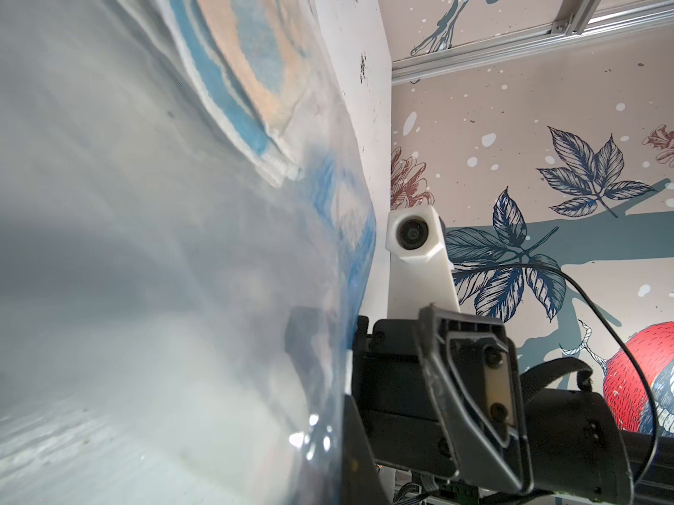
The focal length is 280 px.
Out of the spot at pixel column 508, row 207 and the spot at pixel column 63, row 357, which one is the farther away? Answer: The spot at pixel column 508, row 207
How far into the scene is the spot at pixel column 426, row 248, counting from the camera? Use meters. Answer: Roughly 0.175 m
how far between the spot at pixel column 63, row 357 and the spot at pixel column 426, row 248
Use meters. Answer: Roughly 0.169 m
